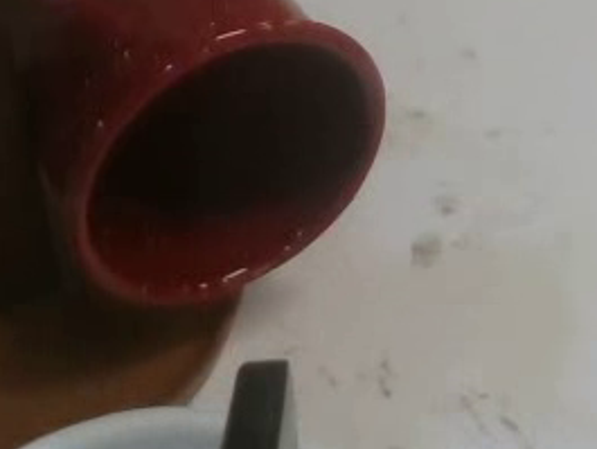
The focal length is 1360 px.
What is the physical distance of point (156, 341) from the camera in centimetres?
43.3

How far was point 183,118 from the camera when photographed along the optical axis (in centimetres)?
44.4

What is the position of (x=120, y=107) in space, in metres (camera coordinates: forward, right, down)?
(0.344, -0.045, -0.030)

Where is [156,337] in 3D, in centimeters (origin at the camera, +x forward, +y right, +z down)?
(43.4, -4.5, 3.6)

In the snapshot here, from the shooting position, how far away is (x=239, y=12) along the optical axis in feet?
1.171

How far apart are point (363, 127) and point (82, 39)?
0.088 metres

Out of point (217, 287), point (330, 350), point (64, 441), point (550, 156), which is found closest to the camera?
point (64, 441)

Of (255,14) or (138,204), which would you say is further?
(138,204)

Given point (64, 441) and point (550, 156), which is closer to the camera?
point (64, 441)

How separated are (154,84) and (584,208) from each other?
7.78 inches

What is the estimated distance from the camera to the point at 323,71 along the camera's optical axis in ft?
1.282

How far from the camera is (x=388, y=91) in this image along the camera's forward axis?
1.683ft

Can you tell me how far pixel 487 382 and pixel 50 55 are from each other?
0.586ft

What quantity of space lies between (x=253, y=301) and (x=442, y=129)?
10.1cm

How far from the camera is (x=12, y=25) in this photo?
351 millimetres

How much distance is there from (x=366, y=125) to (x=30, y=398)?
5.21 inches

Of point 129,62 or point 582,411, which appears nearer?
point 129,62

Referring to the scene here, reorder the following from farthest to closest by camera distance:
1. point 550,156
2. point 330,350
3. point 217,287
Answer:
point 550,156, point 330,350, point 217,287

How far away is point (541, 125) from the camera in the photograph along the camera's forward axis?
50.3cm

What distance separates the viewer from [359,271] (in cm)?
46.6

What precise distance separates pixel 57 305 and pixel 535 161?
0.179 metres

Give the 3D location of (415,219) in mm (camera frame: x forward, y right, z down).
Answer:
(478, 41, -2)

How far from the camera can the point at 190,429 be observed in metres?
0.352
